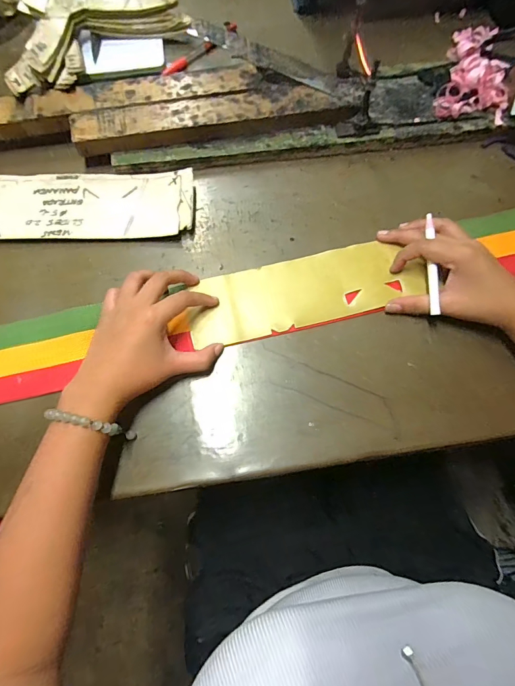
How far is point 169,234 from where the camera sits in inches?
16.48

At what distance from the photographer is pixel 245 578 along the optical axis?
43.9 cm

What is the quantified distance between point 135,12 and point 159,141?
191 mm

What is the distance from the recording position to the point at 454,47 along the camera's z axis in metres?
0.51

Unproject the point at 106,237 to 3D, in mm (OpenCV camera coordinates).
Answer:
(-163, -113, 417)

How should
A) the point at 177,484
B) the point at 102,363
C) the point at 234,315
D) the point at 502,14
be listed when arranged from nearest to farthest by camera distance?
1. the point at 102,363
2. the point at 177,484
3. the point at 234,315
4. the point at 502,14

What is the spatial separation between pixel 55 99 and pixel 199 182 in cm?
17.5

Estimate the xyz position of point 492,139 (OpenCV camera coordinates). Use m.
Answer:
(0.278, -0.241, 0.460)

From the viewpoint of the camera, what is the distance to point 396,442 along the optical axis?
36.4 centimetres

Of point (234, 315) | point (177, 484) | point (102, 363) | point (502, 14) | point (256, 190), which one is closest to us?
point (102, 363)

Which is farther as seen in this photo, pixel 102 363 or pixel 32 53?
pixel 32 53

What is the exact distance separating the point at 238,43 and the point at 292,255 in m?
0.25

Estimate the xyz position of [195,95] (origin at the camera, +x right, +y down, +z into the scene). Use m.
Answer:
(-0.068, -0.274, 0.430)

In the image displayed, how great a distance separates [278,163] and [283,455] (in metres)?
0.33

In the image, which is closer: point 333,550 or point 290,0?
point 333,550

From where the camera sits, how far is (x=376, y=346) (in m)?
0.39

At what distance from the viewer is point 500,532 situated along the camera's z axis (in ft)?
2.33

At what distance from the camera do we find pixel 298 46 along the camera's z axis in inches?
19.90

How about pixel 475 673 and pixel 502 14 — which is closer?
pixel 475 673

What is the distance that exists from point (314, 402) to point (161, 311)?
0.549 ft

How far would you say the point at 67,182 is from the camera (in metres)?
0.44

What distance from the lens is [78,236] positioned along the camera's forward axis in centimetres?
41.9

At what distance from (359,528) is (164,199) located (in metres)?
0.43
